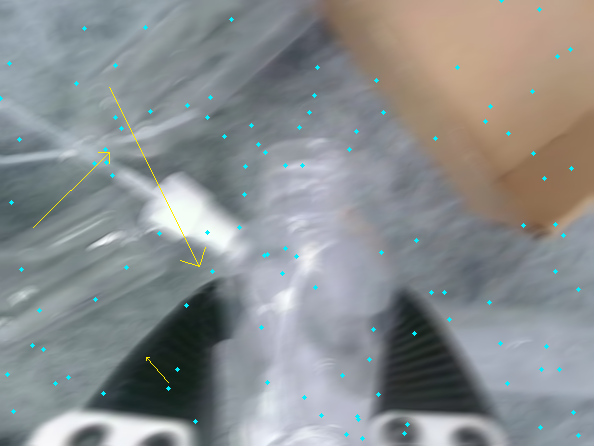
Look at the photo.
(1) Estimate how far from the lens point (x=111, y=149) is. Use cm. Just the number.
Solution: 18.5
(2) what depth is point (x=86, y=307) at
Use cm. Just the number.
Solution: 19.5
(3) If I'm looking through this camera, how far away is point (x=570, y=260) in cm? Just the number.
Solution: 21.4
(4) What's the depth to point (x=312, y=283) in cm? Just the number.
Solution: 10.5
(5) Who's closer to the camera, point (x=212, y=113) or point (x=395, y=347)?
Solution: point (x=395, y=347)
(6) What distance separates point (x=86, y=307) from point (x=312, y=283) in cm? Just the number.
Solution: 13.9
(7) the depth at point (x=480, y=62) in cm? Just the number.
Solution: 19.2
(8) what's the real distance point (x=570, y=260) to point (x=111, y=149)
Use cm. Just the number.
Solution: 22.7
